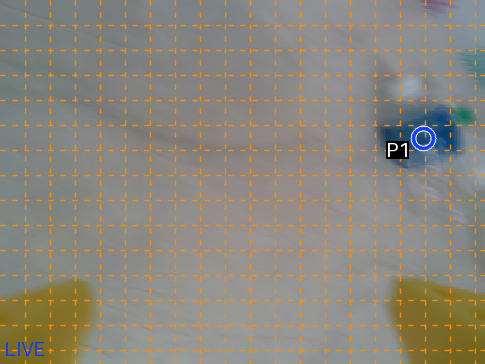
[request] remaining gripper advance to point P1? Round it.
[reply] 21 cm
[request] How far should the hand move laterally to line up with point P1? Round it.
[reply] Right: 18 cm
